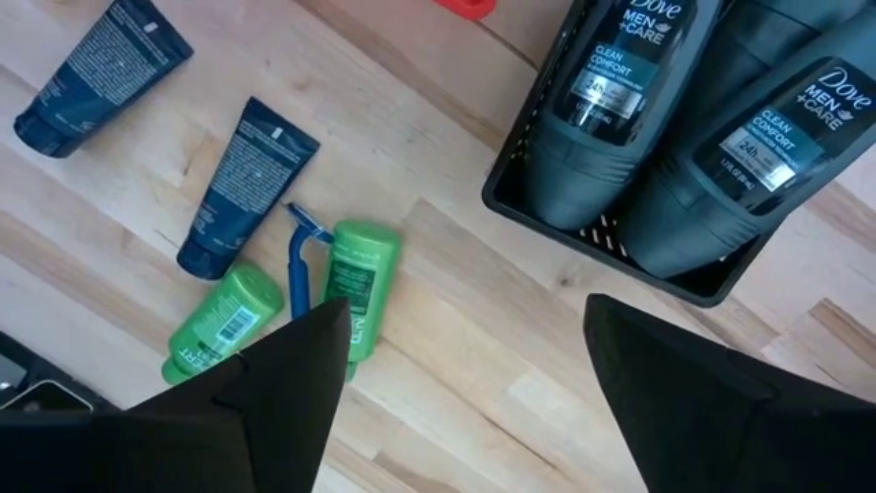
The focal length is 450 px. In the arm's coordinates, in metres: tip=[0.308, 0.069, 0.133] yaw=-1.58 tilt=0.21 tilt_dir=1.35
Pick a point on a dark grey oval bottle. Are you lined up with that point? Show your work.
Dark grey oval bottle: at (639, 41)
Going straight down, the gripper lands at: (502, 224)
Error right in the picture ≈ 0.044 m
Error up in the picture ≈ 0.070 m
Picture right, in the arm's axes = (cos(yaw), sin(yaw)) = (cos(-1.58), sin(-1.58)) = (-0.009, -1.000)
Picture up, in the arm's axes = (-sin(yaw), cos(yaw)) = (1.000, -0.009)
Move = error right × picture right + error up × picture up = 0.044 × (-0.009, -1.000) + 0.070 × (1.000, -0.009) = (0.070, -0.045) m
Goal = tip + move = (0.308, 0.069) + (0.070, -0.045) = (0.378, 0.024) m
Length of the move = √(0.070² + (-0.045)²) = 0.083 m
Lined up (within 0.02 m)? 0.083 ≥ 0.02, so no
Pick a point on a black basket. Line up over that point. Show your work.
Black basket: at (701, 286)
Going straight down, the gripper lands at: (502, 224)
Error right in the picture ≈ 0.085 m
Error up in the picture ≈ -0.024 m
Picture right, in the arm's axes = (cos(yaw), sin(yaw)) = (cos(-1.58), sin(-1.58)) = (-0.009, -1.000)
Picture up, in the arm's axes = (-sin(yaw), cos(yaw)) = (1.000, -0.009)
Move = error right × picture right + error up × picture up = 0.085 × (-0.009, -1.000) + (-0.024) × (1.000, -0.009) = (-0.025, -0.085) m
Goal = tip + move = (0.308, 0.069) + (-0.025, -0.085) = (0.283, -0.016) m
Length of the move = √((-0.025)² + (-0.085)²) = 0.089 m
Lined up to begin with (within 0.02 m)? 0.089 ≥ 0.02, so no
